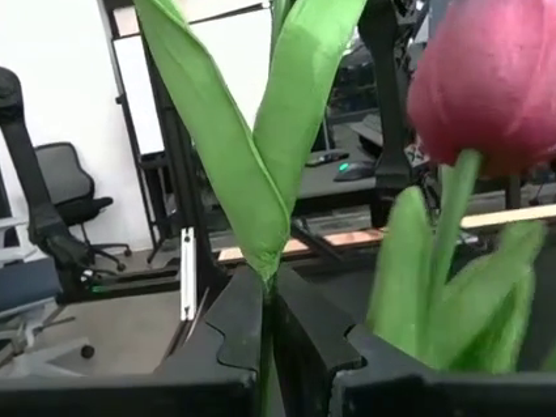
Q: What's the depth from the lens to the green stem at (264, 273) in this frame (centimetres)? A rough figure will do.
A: 10 centimetres
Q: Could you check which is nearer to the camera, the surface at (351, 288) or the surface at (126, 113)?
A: the surface at (351, 288)
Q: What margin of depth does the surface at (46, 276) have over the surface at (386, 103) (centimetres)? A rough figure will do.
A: 109 centimetres
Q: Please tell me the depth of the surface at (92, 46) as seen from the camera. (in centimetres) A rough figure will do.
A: 322 centimetres
